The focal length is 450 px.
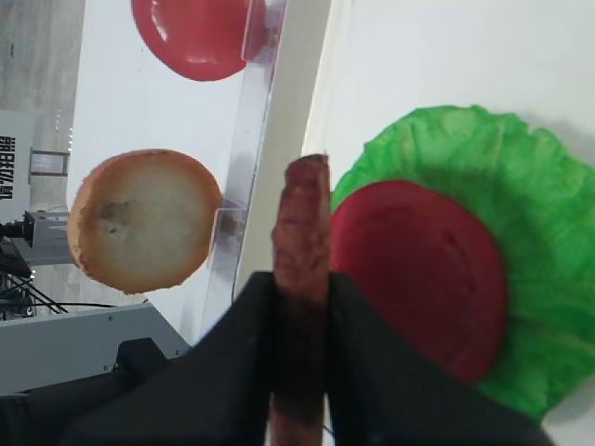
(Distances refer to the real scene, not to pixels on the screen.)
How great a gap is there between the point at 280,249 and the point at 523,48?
0.420ft

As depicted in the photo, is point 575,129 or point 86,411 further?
point 86,411

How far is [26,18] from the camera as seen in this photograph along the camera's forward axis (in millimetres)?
5149

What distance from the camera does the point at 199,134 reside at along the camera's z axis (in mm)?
375

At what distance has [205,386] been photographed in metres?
0.067

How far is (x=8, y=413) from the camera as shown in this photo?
1.188ft

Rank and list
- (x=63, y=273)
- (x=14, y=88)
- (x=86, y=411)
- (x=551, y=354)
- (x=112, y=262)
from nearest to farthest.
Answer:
(x=551, y=354) < (x=112, y=262) < (x=86, y=411) < (x=63, y=273) < (x=14, y=88)

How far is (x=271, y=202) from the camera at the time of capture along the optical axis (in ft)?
0.892

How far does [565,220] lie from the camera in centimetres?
13.6

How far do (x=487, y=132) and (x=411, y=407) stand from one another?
0.117 metres

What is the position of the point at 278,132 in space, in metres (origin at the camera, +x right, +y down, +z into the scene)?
(-0.013, -0.044, 0.261)

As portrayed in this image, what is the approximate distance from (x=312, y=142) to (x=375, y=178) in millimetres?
78

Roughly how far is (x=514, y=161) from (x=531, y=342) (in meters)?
0.057

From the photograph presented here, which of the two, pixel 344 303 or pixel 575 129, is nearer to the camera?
pixel 344 303

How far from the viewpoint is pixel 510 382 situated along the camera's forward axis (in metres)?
0.149

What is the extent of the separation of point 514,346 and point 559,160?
0.198 ft

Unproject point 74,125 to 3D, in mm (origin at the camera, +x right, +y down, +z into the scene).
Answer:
(-320, -117, 649)

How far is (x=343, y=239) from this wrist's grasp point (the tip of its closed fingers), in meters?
0.070

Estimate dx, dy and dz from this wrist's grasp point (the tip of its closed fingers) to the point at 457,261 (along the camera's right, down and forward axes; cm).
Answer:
(5.3, -0.7, 3.1)

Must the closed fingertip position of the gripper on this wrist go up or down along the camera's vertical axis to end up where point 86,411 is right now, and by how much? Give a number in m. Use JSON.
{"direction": "down", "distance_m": 0.147}

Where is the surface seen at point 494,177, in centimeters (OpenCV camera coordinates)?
(6.5, -1.1, 15.3)

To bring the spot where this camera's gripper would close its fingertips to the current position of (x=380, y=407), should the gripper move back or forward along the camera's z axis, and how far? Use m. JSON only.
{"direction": "back", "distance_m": 0.062}

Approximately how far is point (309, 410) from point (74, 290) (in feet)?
13.379

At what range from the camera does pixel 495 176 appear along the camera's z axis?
153 millimetres

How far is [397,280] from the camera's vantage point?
0.551 ft

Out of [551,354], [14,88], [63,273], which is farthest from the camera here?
[14,88]

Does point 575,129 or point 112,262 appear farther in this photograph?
point 112,262
